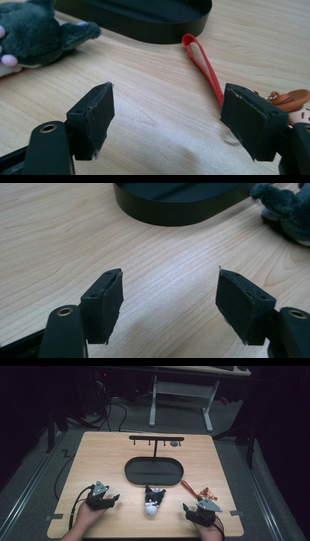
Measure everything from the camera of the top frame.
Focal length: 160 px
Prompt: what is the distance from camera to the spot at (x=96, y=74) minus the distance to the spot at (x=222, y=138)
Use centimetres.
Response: ~3.5 cm

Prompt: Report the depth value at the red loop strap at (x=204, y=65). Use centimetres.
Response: ~18.7 cm

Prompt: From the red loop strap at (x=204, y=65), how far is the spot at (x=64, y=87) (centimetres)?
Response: ~15.3 cm

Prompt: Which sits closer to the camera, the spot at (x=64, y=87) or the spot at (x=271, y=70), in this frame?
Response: the spot at (x=64, y=87)

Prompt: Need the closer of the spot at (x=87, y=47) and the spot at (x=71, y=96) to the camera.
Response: the spot at (x=71, y=96)

